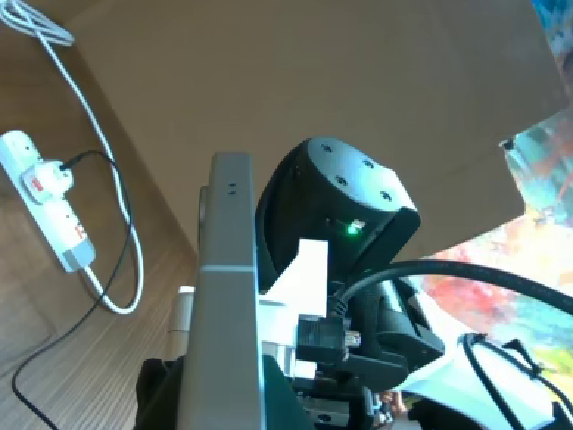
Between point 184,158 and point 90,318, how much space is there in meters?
0.463

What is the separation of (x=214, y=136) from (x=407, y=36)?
1.362 ft

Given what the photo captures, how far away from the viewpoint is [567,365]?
103.86 inches

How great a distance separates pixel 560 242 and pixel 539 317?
0.399 m

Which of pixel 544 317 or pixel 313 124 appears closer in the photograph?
pixel 313 124

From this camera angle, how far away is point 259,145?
98.2 centimetres

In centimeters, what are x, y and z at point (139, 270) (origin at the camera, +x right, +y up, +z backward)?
(-25.0, -9.3, -78.4)

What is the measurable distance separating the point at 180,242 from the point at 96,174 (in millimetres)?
262

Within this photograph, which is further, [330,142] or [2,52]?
[2,52]

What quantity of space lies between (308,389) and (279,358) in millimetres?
66

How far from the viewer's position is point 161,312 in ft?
2.627

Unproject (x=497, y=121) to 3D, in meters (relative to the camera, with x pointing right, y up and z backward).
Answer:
(0.395, 0.178, -0.952)

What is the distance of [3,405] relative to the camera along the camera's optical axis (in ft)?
1.445

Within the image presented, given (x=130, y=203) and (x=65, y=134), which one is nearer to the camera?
(x=65, y=134)

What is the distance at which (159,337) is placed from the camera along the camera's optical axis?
76.2 cm

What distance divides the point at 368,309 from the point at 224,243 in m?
0.192

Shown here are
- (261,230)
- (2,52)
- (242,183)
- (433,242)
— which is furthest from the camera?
(433,242)

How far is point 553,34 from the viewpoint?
237.3cm

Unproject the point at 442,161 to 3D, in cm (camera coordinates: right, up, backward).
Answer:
(30.3, 10.6, -97.9)

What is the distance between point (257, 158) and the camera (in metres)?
0.991

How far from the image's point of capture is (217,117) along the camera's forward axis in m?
0.970

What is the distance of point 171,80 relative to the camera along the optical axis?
952 millimetres

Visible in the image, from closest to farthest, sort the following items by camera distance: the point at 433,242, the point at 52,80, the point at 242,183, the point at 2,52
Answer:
1. the point at 242,183
2. the point at 2,52
3. the point at 52,80
4. the point at 433,242
